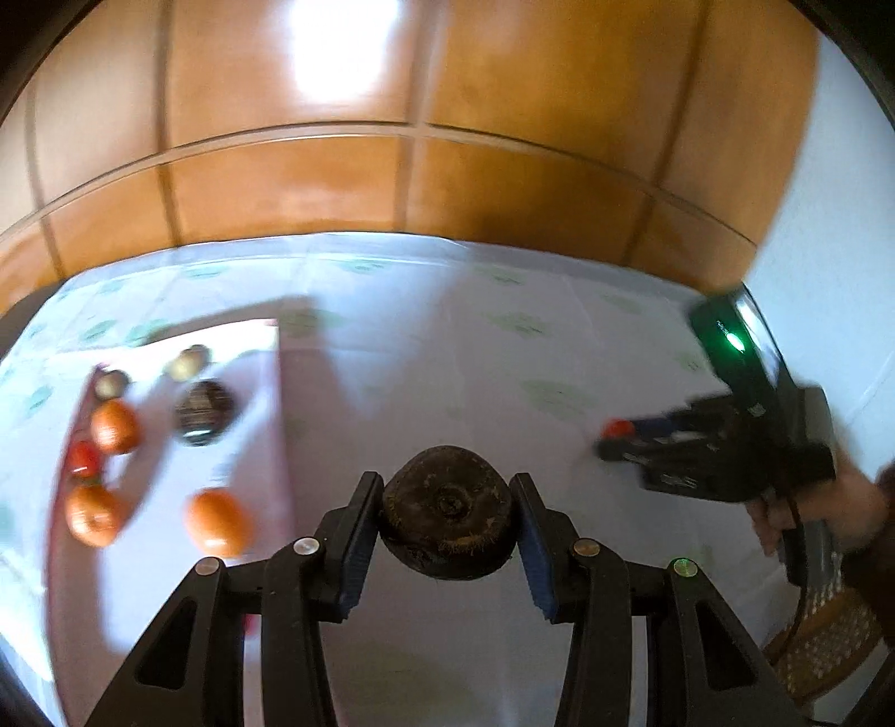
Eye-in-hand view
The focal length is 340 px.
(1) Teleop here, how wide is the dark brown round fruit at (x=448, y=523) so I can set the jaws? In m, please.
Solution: 0.039 metres
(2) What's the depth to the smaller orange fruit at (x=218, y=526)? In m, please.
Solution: 0.131 metres
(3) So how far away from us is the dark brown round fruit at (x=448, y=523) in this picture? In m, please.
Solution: 0.092 metres
